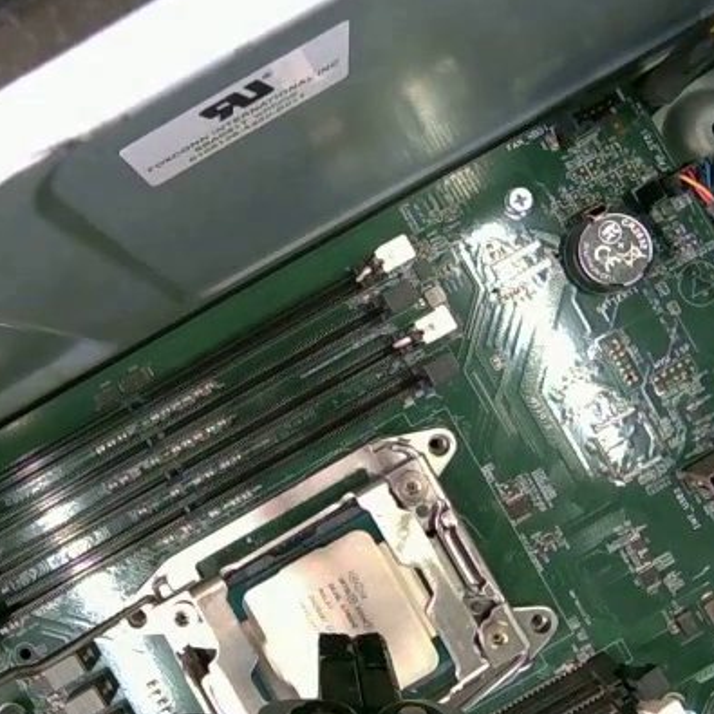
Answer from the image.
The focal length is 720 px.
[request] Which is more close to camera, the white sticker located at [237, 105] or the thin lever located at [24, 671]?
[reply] the white sticker
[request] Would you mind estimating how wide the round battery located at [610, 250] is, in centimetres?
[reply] 2.3 cm
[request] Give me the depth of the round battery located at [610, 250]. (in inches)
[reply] 7.4 in
